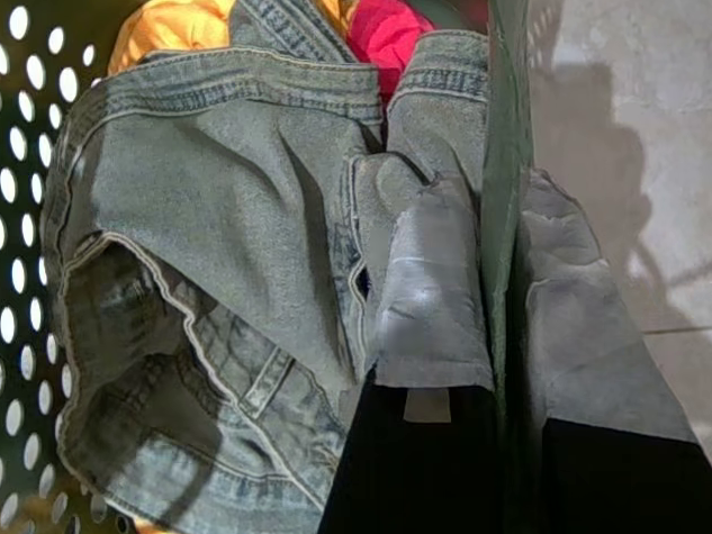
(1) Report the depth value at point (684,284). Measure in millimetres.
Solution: 638
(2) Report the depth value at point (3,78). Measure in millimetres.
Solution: 242
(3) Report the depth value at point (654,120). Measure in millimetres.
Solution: 632
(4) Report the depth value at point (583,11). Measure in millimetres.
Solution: 636
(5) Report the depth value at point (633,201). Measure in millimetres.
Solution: 639
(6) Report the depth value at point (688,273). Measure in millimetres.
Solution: 637
